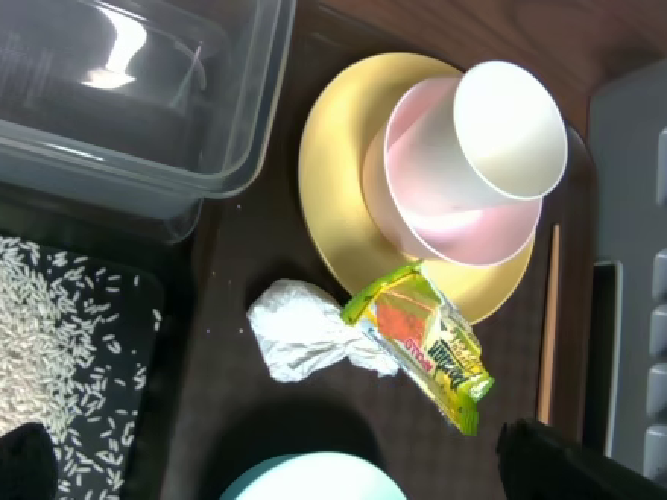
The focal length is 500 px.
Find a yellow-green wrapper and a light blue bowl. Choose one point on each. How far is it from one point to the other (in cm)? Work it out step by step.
Yellow-green wrapper: pixel (403, 312), depth ~ 27.9 cm
Light blue bowl: pixel (316, 499), depth ~ 27.4 cm
Gap in the image plane ~ 11.5 cm
Depth gap = 27.9 - 27.4 = 0.5 cm
Distance = sqrt(gap in the image plane**2 + depth gap**2) = sqrt(11.5**2 + 0.5**2) = 11.5 cm
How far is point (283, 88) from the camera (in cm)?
31.3
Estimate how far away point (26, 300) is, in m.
0.246
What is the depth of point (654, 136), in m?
0.368
